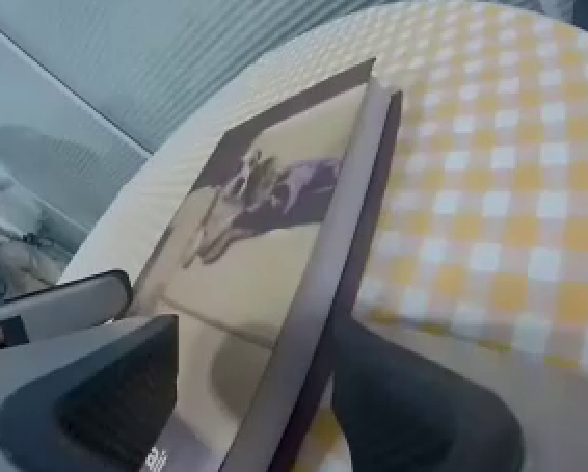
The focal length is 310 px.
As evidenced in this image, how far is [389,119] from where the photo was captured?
0.163 m

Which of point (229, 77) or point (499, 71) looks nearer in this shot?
point (499, 71)

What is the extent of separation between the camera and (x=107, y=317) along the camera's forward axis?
17.7cm

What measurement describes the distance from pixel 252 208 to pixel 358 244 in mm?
50

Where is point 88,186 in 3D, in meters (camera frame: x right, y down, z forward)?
(-0.920, -0.193, 1.221)

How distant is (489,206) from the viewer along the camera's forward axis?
0.114 m

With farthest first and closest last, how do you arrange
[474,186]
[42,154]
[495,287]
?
1. [42,154]
2. [474,186]
3. [495,287]

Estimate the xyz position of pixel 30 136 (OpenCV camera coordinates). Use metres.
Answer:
(-1.087, -0.368, 0.984)

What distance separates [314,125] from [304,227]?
2.13 inches

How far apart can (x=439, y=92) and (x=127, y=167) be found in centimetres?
112.9

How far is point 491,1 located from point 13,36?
3.988 feet

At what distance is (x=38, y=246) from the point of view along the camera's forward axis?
1.829 meters

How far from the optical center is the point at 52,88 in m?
0.747

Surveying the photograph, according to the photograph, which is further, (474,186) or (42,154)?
(42,154)

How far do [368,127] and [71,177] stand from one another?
1.483 m

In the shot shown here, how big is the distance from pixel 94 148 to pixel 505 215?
1.221 metres

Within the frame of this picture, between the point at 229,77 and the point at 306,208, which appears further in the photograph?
the point at 229,77

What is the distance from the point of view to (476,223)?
11.5 centimetres

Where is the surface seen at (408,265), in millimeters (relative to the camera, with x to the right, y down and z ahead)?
(46, 12, 127)

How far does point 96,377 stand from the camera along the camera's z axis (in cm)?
6.8

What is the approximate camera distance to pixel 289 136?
0.152m

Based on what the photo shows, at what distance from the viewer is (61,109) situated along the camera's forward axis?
82.3 centimetres

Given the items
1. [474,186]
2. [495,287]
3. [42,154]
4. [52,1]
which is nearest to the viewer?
[495,287]
